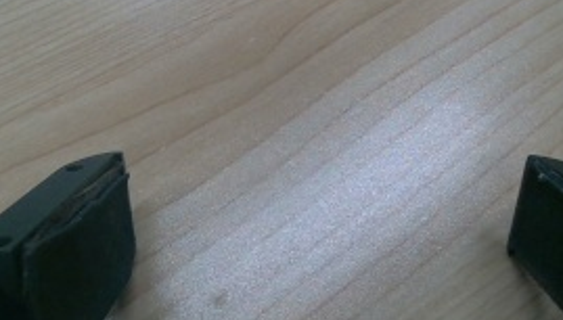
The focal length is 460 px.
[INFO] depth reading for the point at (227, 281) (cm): 9.8
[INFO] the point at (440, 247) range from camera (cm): 10.1
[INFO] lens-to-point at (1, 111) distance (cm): 11.8
